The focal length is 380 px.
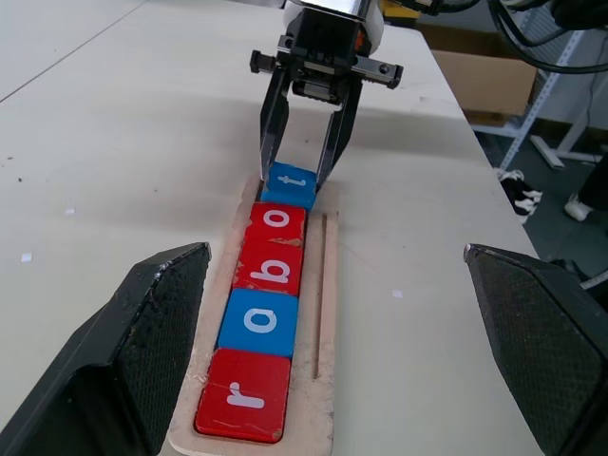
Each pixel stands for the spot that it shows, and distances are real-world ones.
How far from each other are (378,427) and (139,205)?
169 millimetres

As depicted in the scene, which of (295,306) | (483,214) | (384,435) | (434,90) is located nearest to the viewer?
(384,435)

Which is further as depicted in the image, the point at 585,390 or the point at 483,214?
the point at 483,214

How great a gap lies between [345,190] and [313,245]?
0.205 feet

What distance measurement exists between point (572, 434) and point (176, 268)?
0.260ft

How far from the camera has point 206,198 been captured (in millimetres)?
229

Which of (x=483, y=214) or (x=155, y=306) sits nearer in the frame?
(x=155, y=306)

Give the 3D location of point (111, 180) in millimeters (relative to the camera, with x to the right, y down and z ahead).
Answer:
(-116, -30, 227)

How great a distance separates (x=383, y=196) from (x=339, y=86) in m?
0.077

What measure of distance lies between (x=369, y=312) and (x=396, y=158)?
150 mm

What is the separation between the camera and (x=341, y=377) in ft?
0.527

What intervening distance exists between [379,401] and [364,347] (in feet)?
0.081

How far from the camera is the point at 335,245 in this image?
21.0 centimetres

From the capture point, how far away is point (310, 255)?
0.203 m

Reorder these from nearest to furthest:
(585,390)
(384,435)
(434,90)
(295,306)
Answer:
(585,390)
(384,435)
(295,306)
(434,90)

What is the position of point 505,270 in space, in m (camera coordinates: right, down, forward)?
(0.046, 0.009, 0.083)

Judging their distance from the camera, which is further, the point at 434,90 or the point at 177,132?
the point at 434,90

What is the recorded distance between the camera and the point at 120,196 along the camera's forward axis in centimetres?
21.8

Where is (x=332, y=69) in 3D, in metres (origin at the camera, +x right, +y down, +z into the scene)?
(0.018, -0.094, 0.220)

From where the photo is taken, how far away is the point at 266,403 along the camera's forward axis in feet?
0.461

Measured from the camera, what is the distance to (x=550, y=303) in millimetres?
69

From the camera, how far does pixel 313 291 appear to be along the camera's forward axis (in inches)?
7.35

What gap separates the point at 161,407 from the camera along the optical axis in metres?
0.071
